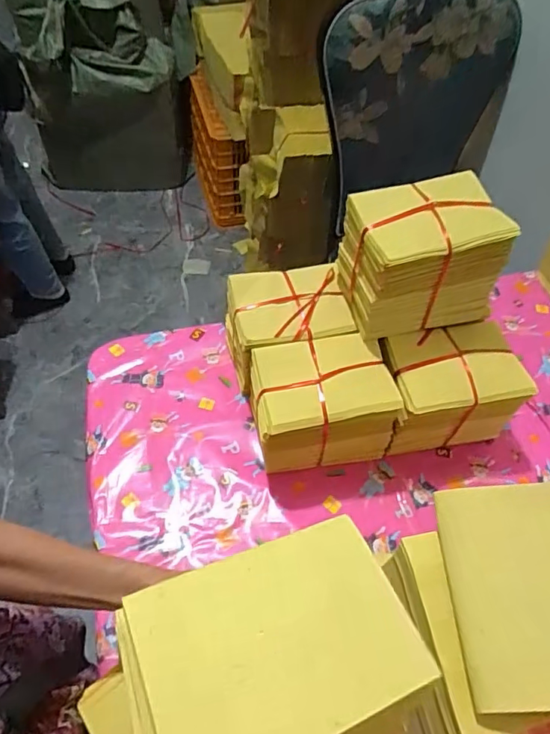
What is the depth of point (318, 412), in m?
0.603
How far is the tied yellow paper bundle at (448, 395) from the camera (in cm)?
68.6
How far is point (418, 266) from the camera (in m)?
0.569
